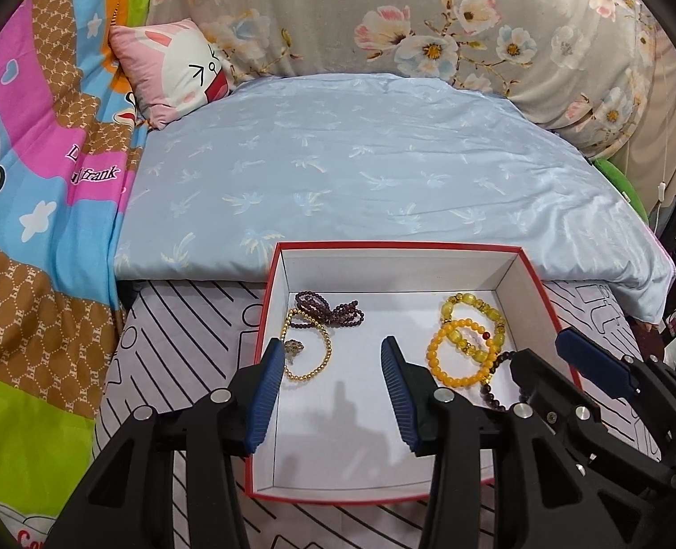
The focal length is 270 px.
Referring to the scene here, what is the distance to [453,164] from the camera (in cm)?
38.6

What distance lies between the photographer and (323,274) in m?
0.242

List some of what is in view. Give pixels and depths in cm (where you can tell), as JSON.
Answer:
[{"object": "red box", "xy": [520, 287], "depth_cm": 22.3}, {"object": "bunched purple bead strand", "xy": [327, 310]}, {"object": "striped sheet", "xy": [189, 321], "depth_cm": 23.5}, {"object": "small brownish charm", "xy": [293, 347], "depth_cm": 21.5}, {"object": "pink pillow", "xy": [175, 72], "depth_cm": 46.0}, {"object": "gold bead bracelet", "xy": [318, 352]}]

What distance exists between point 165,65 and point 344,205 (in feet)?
2.076

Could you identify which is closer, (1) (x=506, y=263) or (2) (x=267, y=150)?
(1) (x=506, y=263)

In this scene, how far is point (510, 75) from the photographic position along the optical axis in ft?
2.142

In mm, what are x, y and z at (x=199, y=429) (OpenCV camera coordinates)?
(-38, 43, 60)

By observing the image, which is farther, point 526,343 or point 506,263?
point 506,263

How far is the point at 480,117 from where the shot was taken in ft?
1.997

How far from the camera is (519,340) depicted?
0.220 meters

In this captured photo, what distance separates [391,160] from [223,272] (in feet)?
0.931

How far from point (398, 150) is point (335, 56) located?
0.600 metres

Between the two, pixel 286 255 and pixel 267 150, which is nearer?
pixel 286 255

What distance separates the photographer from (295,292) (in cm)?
25.7

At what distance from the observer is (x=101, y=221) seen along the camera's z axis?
242mm

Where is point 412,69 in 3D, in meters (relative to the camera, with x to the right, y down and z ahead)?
(0.261, -0.703, 0.723)

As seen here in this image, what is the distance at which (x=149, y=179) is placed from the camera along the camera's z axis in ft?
1.103

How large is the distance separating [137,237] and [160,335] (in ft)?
0.408
